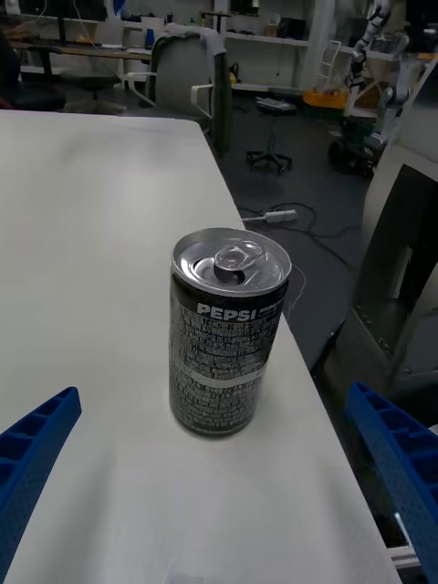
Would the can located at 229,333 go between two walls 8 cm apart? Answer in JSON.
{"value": true}

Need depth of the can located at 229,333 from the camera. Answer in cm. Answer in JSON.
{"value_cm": 14.8}

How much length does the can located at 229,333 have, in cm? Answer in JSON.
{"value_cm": 11.1}

